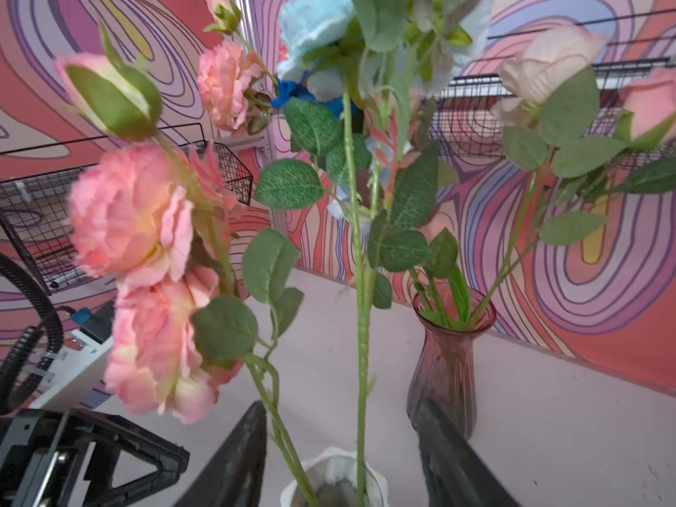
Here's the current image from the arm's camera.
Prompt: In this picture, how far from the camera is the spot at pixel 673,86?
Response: about 22.4 cm

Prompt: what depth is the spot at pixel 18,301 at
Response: about 47.4 cm

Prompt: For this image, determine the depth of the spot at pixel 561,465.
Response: about 39.3 cm

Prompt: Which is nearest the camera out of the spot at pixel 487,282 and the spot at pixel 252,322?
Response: the spot at pixel 252,322

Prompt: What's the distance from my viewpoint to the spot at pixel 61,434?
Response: about 17.1 cm

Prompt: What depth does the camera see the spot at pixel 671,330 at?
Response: about 46.7 cm

